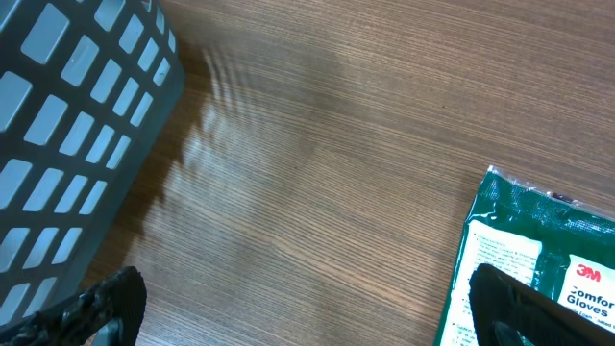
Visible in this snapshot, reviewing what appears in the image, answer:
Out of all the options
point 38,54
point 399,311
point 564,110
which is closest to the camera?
point 38,54

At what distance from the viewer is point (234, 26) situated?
0.311 metres

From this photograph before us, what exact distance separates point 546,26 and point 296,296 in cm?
33.3

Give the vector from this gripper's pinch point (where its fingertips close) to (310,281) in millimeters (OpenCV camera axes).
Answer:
(3, 52, 154)

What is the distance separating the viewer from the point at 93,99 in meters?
0.186

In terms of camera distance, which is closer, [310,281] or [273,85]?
[310,281]

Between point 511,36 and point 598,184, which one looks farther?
point 511,36

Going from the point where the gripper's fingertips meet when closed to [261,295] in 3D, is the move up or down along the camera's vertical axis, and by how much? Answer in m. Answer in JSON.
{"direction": "down", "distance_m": 0.063}

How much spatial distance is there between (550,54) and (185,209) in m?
0.355

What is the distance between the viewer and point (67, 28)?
155 millimetres

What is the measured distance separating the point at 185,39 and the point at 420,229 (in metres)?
0.285

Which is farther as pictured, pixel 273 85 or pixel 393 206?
pixel 273 85

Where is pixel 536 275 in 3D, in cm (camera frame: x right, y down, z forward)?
(16.7, 7.4, 22.5)

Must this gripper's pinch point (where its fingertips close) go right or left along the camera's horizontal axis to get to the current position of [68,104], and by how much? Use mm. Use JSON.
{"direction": "left", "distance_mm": 132}

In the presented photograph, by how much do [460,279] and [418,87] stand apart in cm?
16.5

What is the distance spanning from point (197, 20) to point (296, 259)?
255 mm

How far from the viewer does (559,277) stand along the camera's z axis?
8.78 inches

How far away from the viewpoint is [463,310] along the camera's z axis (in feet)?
0.730

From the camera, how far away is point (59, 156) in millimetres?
178

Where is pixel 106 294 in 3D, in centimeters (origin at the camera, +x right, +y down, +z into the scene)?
(-5.0, 3.0, 7.7)

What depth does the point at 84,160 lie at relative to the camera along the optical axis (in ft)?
0.651

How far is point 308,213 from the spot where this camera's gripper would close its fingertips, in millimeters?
166

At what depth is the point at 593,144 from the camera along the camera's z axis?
0.260 meters

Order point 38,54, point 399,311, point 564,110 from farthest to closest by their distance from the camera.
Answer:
1. point 564,110
2. point 399,311
3. point 38,54

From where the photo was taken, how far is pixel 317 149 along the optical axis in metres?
0.274

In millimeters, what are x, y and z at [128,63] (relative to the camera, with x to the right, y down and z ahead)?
(-119, -73, 204)

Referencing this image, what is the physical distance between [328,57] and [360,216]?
15.3 centimetres
